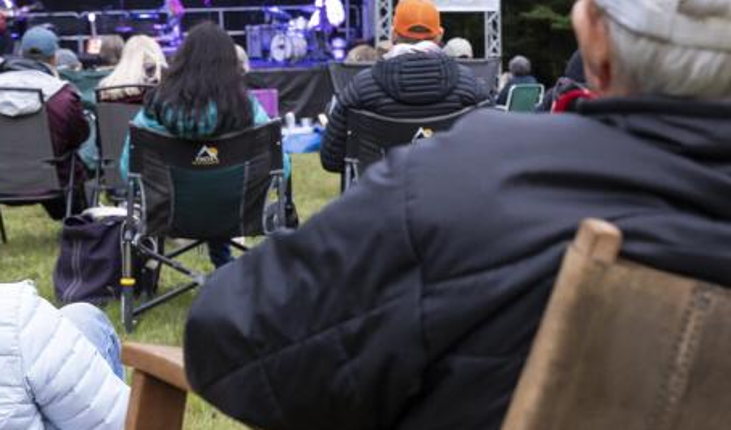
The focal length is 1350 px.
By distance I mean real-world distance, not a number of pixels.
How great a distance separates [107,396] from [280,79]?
11070 mm

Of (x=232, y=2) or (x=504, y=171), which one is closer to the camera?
(x=504, y=171)

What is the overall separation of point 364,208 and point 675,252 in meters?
0.25

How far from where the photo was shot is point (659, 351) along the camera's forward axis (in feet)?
3.10

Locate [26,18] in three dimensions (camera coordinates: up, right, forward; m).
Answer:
(2.24, -3.84, 15.44)

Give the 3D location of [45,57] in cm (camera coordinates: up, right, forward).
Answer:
(88, -178, 757)

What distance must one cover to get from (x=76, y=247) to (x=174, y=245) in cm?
139

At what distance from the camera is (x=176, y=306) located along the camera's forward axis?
5322mm

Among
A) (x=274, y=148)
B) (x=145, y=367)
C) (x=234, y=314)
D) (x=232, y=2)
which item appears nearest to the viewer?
(x=234, y=314)

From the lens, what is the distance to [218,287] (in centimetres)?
119

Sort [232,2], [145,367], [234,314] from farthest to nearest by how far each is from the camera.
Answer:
[232,2] > [145,367] > [234,314]

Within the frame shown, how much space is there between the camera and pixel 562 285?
2.98ft

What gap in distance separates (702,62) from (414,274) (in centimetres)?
28

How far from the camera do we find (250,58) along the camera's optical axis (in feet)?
49.2

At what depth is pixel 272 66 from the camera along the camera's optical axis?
548 inches

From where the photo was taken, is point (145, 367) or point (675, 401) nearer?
point (675, 401)

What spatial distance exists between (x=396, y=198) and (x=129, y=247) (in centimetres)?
403

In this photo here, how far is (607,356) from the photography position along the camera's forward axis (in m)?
0.94

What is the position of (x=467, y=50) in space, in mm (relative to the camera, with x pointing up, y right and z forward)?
(1221, 760, 9958)

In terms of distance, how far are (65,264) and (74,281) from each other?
0.36ft

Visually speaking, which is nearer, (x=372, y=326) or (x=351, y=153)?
(x=372, y=326)

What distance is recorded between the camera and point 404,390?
111 cm

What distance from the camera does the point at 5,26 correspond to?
15307 mm
